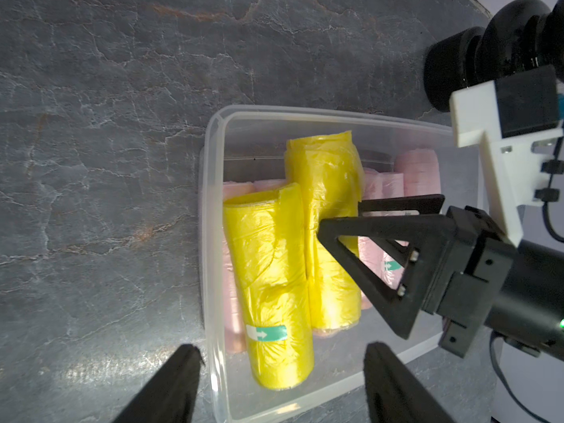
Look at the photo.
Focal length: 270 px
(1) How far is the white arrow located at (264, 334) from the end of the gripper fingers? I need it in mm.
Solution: about 88 millimeters
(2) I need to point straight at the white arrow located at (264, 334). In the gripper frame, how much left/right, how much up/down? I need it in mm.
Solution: left by 8 millimeters / down by 63 millimeters
